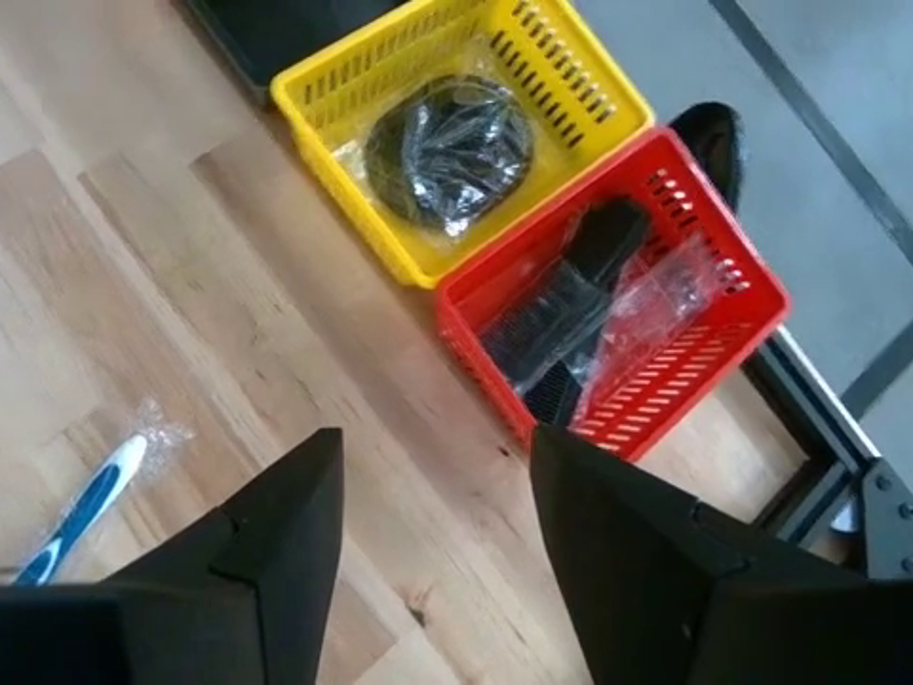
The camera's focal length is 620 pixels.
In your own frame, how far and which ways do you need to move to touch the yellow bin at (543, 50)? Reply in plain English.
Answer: 2.7in right, 3.4in up and 10.1in forward in the gripper frame.
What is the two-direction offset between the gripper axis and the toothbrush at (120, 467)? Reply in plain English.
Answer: The alignment correction needed for the toothbrush at (120, 467) in the tool frame is 5.0in left and 3.5in down.
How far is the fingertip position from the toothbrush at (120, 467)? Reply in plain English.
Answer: 8.1in from the fingertips.
